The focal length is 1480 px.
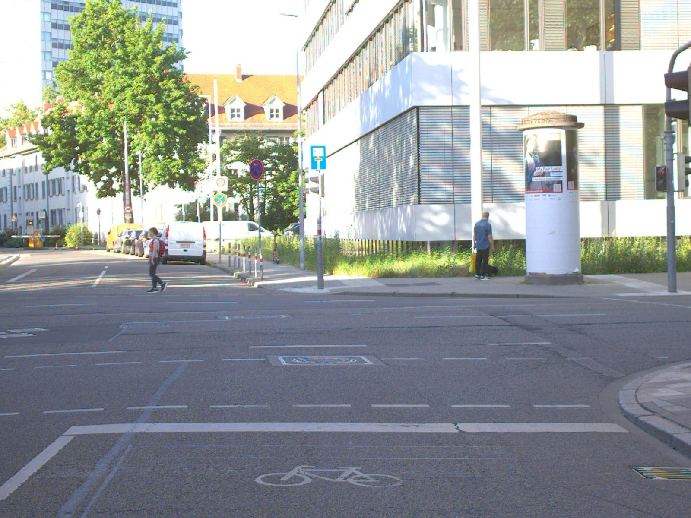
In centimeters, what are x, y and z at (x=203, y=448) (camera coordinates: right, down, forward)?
(-100, 133, 1047)

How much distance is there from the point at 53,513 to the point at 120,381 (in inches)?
272

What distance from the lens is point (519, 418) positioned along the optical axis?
1217cm

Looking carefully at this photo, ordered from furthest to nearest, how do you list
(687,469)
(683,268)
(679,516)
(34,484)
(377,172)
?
1. (377,172)
2. (683,268)
3. (687,469)
4. (34,484)
5. (679,516)

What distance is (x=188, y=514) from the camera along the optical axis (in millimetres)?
8106

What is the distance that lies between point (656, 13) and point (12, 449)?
4001 cm

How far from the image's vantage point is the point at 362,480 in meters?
9.26

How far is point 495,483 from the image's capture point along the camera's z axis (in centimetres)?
922

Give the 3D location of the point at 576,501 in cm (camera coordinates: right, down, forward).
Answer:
(134, 140, 858)

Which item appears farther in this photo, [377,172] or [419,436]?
[377,172]

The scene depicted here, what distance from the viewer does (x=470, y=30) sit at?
51676 millimetres

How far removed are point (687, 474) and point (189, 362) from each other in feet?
26.6

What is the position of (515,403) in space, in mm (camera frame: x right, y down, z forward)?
(1523, 1285, 13200)

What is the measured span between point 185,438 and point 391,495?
2574mm

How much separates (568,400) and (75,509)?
6304 mm

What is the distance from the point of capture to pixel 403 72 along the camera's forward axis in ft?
171

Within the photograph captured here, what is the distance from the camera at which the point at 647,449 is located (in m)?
10.7

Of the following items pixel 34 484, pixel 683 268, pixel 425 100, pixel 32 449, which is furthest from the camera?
pixel 425 100

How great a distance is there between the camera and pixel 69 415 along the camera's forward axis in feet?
41.2

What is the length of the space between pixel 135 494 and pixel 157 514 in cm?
75

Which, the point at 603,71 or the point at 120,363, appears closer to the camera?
the point at 120,363

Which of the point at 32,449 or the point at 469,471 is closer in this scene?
the point at 469,471

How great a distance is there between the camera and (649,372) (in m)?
15.7
